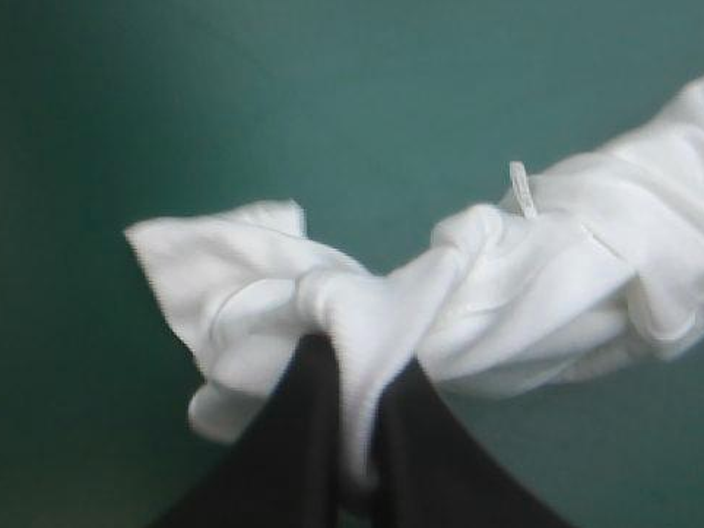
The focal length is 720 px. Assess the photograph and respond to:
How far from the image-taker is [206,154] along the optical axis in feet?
1.080

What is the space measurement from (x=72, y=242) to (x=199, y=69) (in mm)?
98

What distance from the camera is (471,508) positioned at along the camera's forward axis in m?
0.073

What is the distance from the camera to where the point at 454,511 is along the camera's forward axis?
0.236ft

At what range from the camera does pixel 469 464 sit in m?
0.081

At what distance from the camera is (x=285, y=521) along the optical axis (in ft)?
0.229

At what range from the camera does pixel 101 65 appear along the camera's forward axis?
0.338 metres

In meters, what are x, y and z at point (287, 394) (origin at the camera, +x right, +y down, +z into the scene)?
(-0.009, 0.017, 0.097)

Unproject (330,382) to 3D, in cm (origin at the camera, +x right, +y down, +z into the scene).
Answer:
(-0.3, 1.6, 10.0)

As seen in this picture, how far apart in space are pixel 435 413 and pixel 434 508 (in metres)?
0.020

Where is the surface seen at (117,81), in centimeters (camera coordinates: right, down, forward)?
(-11.1, -8.7, 33.7)

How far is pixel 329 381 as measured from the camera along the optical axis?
0.329 ft

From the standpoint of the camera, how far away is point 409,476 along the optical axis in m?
0.079

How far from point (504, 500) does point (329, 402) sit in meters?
0.029

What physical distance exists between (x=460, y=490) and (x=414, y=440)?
11 mm

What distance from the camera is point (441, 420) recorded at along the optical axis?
91mm
